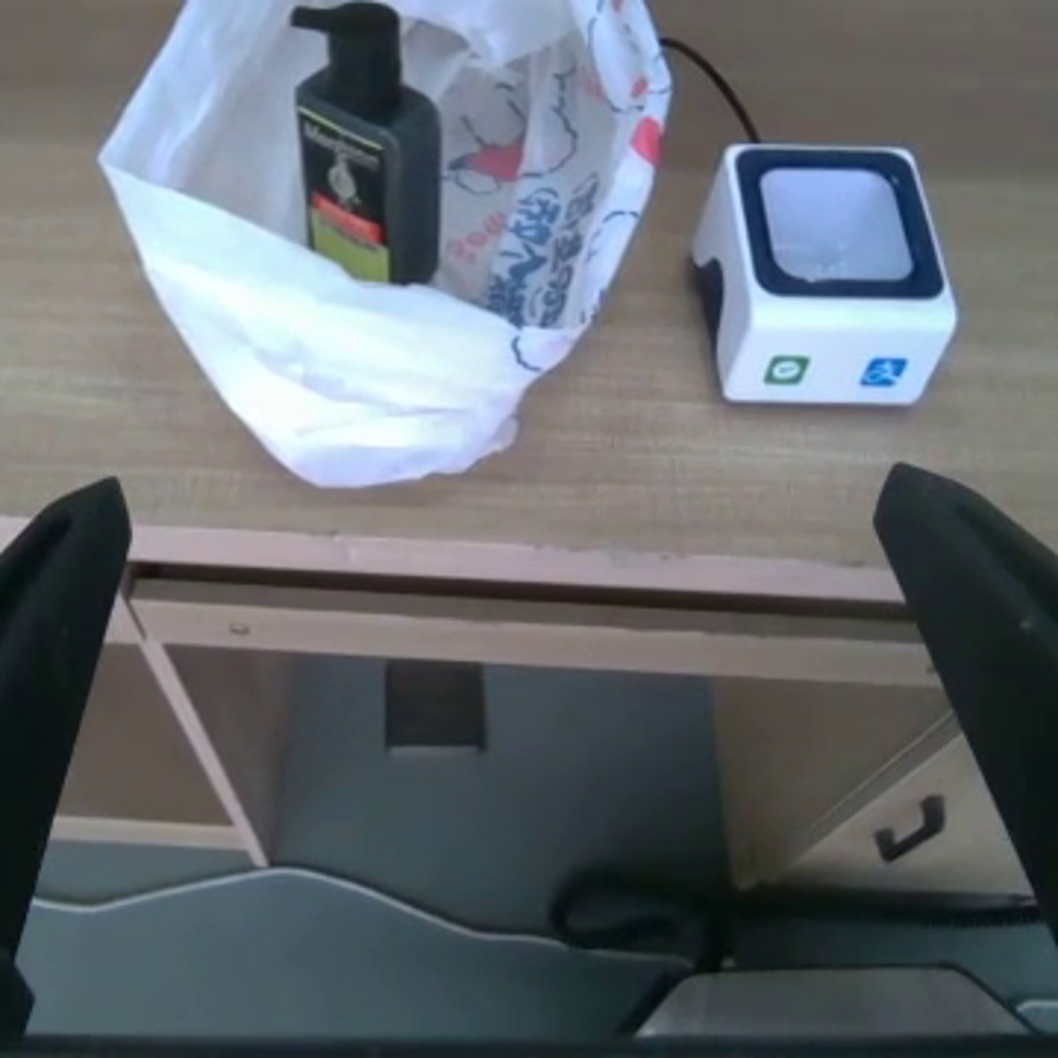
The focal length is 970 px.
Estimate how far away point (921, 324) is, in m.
0.41
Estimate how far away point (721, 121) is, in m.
0.57
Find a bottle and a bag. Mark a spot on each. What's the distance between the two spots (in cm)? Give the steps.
Bottle: at (365, 116), depth ~ 40.5 cm
Bag: at (371, 371), depth ~ 38.5 cm
Offset in the image plane ~ 11.2 cm
Depth offset = 40.5 - 38.5 = 2.0 cm
Total distance = sqrt(offset in the image plane**2 + depth offset**2) = sqrt(11.2**2 + 2.0**2) = 11.4 cm
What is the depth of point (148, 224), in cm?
38.2
